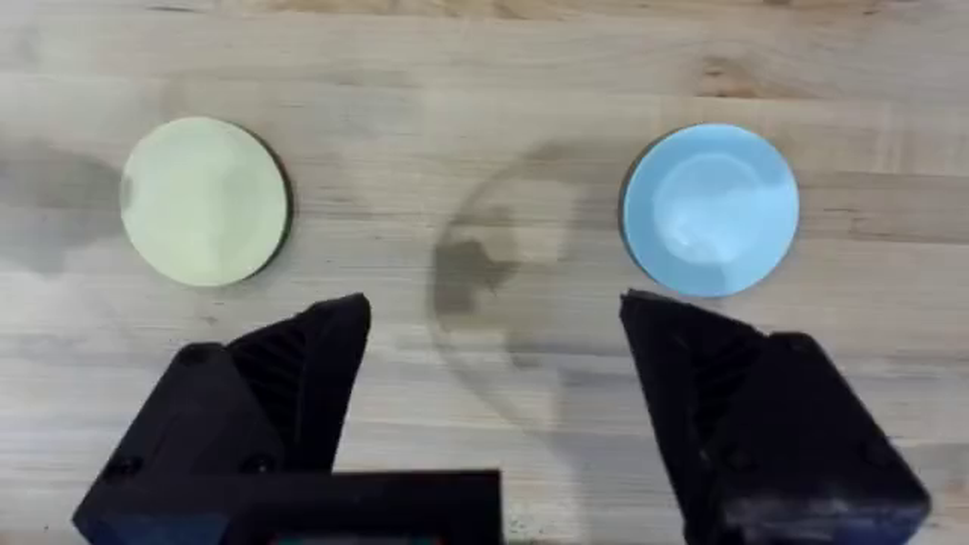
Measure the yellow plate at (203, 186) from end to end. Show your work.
Real span ≈ 11.5 cm
Opposite edges: (205, 118), (205, 285)
Span in pixels = 285 - 118 = 167 px
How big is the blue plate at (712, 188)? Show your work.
Real span ≈ 11.5 cm
Opposite edges: (623, 210), (798, 210)
Span in pixels = 798 - 623 = 175 px
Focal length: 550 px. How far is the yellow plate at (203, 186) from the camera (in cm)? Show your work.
Depth = focal length × real span / span in pixels = 550 × 11.5 / 167 = 37.9 cm
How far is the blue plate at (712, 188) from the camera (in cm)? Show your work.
Depth = focal length × real span / span in pixels = 550 × 11.5 / 175 = 36.1 cm
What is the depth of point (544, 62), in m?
0.367
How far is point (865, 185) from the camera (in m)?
0.371
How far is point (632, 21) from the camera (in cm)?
36.2
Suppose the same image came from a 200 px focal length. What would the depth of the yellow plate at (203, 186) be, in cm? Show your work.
Depth = focal length × real span / span in pixels = 200 × 11.5 / 167 = 13.8 cm
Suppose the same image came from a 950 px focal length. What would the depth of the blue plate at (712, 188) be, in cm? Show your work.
Depth = focal length × real span / span in pixels = 950 × 11.5 / 175 = 62.4 cm
